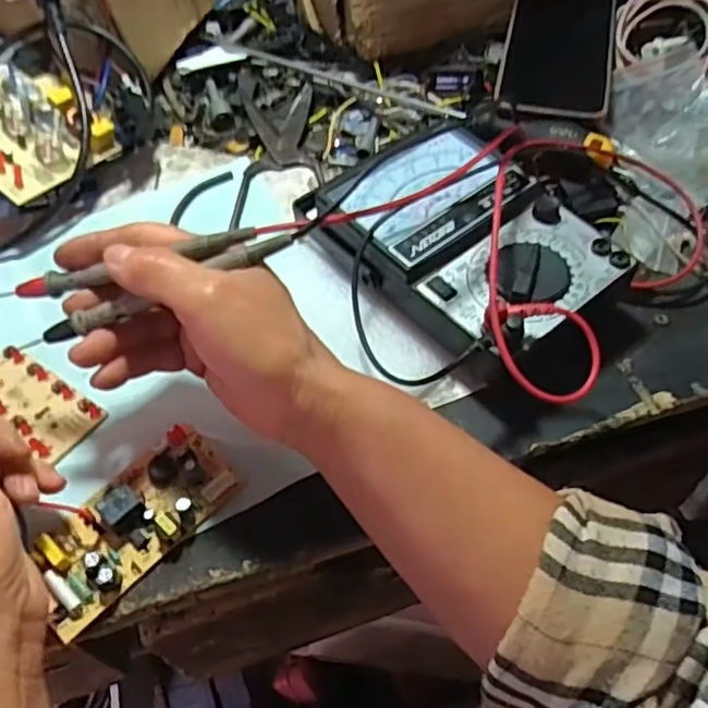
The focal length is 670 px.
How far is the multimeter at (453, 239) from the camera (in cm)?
40.3
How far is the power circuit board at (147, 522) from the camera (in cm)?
33.5
